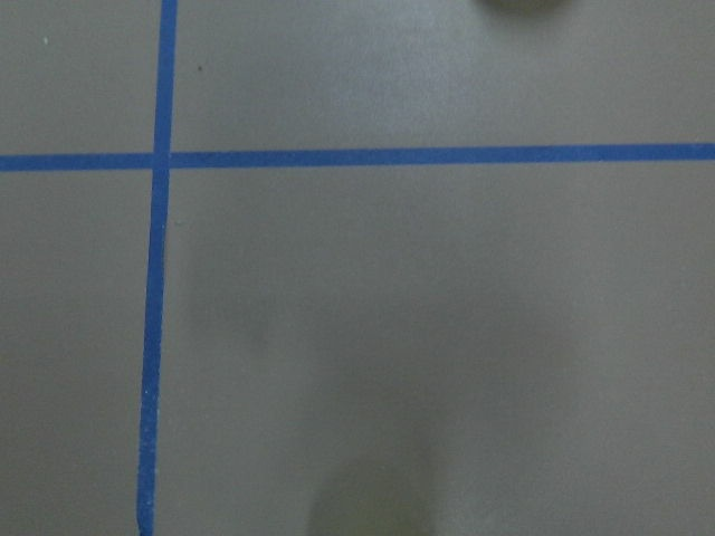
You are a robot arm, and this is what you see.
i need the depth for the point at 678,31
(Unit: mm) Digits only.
288
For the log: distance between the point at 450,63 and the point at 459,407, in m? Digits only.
0.185
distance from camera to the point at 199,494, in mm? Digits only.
257
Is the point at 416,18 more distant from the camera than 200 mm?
yes
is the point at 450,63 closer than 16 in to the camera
yes
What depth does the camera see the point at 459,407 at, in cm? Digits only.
26.3
